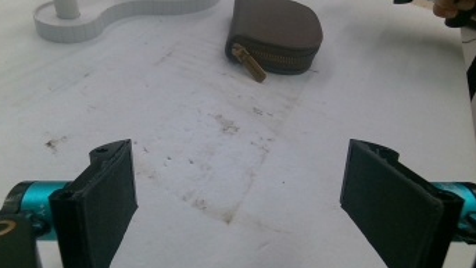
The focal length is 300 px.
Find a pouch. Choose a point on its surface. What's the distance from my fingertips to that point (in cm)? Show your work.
Where the fingertips would meet: pixel (238, 175), depth ≈ 11.4 cm
Pouch: pixel (274, 39), depth ≈ 25.9 cm
Ahead = object depth - fingertip depth = 25.9 - 11.4 = 14.5 cm
Right of the fingertips ≈ 4.3 cm
Down from the fingertips ≈ -10.7 cm
Straight-line distance = √(ahead² + right² + down²) = √(14.5² + 4.3² + (-10.7)²) = 18.5 cm
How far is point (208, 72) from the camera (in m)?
0.26
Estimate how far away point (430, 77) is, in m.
0.31
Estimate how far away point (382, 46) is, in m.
0.34
